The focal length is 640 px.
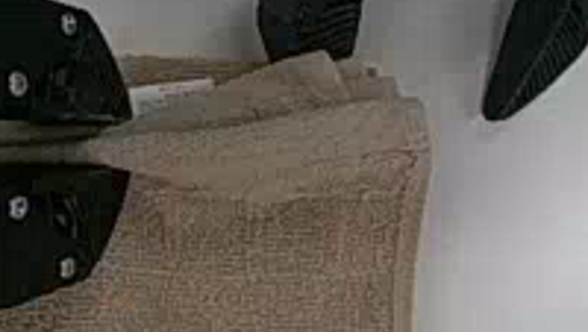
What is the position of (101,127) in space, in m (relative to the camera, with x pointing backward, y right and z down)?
(-0.198, -0.058, -0.012)

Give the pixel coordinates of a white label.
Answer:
(174, 92)

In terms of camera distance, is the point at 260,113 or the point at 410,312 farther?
the point at 410,312

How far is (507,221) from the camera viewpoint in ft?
0.961

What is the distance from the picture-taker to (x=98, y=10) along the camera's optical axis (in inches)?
9.35

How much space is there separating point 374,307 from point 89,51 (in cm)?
14.1

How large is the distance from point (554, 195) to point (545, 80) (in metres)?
0.059

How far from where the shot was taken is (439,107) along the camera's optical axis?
0.916ft

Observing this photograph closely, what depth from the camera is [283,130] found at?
0.212 meters

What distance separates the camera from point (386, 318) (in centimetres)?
24.9

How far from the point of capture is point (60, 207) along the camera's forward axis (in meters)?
0.167

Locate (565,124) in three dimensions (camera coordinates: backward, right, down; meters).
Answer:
(-0.299, 0.132, -0.020)

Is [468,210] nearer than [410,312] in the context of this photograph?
No

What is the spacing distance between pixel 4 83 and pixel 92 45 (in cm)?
3.3

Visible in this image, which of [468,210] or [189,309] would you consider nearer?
[189,309]

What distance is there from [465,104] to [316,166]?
9.4 cm

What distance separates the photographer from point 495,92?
11.02 inches

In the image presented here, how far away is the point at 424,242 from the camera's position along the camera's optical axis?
0.282 metres
